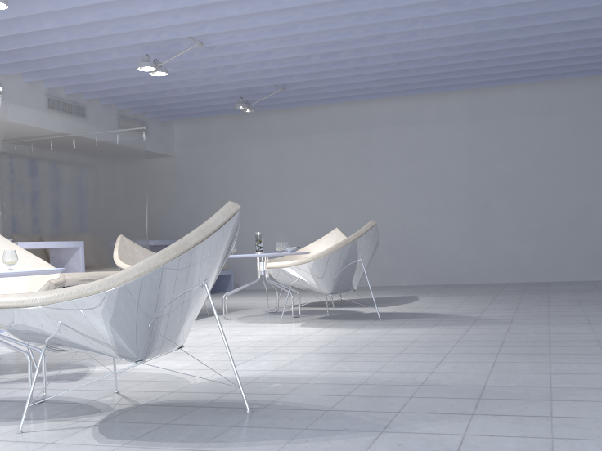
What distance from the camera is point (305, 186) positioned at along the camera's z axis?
1015 centimetres

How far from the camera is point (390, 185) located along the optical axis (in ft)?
32.0

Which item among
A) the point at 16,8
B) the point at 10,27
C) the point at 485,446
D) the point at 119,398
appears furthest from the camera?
the point at 10,27

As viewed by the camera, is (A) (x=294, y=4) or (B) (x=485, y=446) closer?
(B) (x=485, y=446)

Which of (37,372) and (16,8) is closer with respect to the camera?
(37,372)

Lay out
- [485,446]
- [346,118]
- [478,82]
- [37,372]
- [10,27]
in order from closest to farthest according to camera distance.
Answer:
[485,446], [37,372], [10,27], [478,82], [346,118]

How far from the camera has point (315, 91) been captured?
8.91 metres

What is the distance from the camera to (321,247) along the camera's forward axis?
7.33 meters

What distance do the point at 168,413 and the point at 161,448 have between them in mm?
485

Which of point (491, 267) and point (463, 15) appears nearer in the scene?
point (463, 15)

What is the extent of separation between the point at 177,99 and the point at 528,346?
6.40 meters

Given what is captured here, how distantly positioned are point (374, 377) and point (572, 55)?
225 inches

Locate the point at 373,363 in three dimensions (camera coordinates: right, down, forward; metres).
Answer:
(0.35, 0.67, 3.49)

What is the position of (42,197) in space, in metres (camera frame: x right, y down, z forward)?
(-2.98, -0.33, 8.47)

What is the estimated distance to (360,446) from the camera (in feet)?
6.80

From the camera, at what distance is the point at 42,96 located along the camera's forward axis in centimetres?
805

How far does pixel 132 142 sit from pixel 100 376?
496 cm

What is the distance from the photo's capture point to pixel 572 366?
10.4 ft

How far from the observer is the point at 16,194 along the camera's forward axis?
860 cm

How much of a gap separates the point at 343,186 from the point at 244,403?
7382mm

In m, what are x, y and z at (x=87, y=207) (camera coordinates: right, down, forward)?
(-2.43, -0.21, 8.30)

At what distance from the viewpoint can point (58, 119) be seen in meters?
8.28

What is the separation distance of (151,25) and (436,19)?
2440 millimetres
